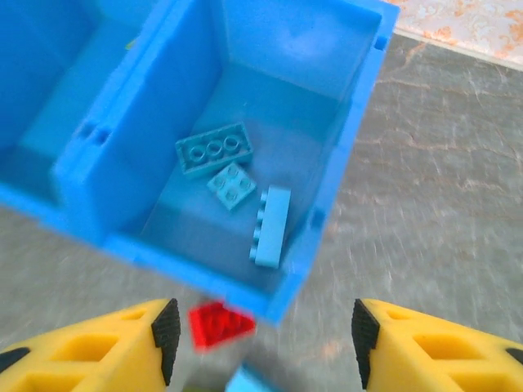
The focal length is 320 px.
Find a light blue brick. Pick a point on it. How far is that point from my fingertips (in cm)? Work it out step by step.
Where the fingertips would meet: pixel (266, 313), depth ≈ 9.3 cm
Light blue brick: pixel (231, 185), depth ≈ 28.2 cm
Forward = object depth - fingertip depth = 28.2 - 9.3 = 18.9 cm
Right of the fingertips ≈ -3.0 cm
Down from the fingertips ≈ -4.2 cm
Straight-line distance = sqrt(forward^2 + right^2 + down^2) = sqrt(18.9^2 + (-3.0)^2 + (-4.2)^2) = 19.6 cm
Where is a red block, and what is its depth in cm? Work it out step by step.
Position in the image: (215, 326)
Edge pixels: (191, 331), (244, 315)
Apparent span = sqrt((244 - 191)^2 + (331 - 315)^2) = 55 px
Real span ≈ 4.4 cm
Distance = focal length * real span / apparent span = 320 * 4.4 / 55 = 25.6 cm
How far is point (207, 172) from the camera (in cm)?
29.4
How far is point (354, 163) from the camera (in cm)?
31.7
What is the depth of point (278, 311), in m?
0.21
